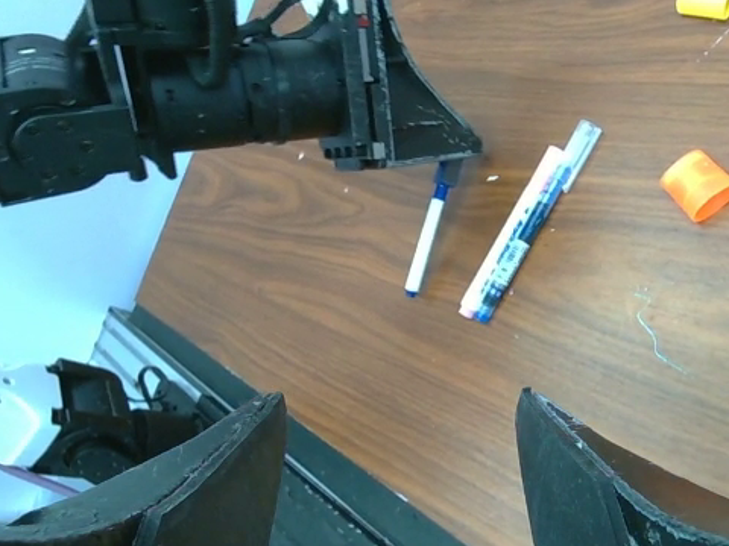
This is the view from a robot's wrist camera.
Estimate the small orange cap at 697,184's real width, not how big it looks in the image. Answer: 3.4 centimeters.
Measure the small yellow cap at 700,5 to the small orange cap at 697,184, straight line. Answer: 11.5 centimeters.
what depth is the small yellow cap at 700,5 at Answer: 33.8 centimeters.
